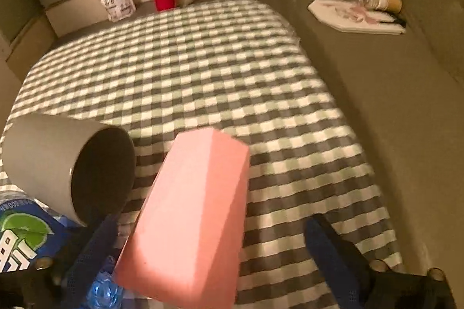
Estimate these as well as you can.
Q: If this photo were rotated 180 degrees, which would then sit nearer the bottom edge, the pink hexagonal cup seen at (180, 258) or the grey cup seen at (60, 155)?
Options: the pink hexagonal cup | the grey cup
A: the grey cup
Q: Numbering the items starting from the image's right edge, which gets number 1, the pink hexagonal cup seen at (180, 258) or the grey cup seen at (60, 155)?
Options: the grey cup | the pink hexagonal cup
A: the pink hexagonal cup
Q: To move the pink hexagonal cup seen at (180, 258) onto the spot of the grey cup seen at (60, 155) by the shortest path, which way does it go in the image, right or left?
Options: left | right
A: left
